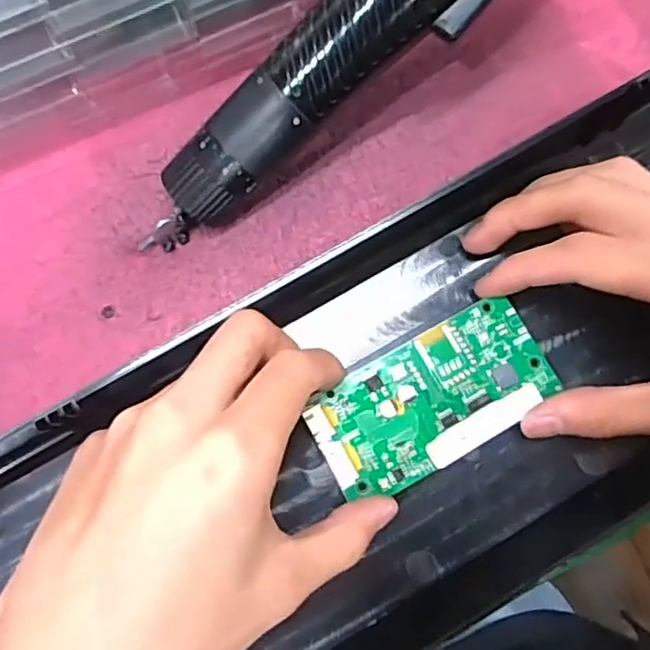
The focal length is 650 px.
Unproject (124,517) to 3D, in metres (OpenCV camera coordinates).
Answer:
(-0.056, 0.053, 0.182)

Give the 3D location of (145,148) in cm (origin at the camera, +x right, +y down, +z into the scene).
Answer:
(-8.1, -8.0, 28.7)

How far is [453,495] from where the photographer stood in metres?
0.260

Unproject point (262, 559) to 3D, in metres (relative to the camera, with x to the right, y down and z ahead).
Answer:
(-0.019, 0.070, 0.197)

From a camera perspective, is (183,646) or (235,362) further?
(235,362)

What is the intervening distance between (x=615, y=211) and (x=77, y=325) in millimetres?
215

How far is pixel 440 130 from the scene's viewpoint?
0.292m

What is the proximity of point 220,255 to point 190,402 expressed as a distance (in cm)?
10.0

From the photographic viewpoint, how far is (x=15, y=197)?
0.931 feet

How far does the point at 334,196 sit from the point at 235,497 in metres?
0.150

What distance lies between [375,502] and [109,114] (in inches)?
7.99

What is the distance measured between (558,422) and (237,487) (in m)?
0.129

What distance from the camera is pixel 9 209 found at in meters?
0.282

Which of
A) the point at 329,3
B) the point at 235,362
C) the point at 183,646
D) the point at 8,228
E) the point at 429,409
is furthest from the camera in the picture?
the point at 8,228

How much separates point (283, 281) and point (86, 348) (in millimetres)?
97

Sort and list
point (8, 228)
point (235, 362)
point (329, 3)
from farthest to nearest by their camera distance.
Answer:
point (8, 228) → point (329, 3) → point (235, 362)

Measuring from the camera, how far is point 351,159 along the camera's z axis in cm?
28.9

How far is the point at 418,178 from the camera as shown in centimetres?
28.5

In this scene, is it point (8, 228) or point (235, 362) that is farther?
point (8, 228)

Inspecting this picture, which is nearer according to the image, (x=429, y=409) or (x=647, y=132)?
(x=429, y=409)

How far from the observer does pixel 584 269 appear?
23.0 centimetres

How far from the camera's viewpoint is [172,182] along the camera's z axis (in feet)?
0.858

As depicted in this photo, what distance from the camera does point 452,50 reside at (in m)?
0.294
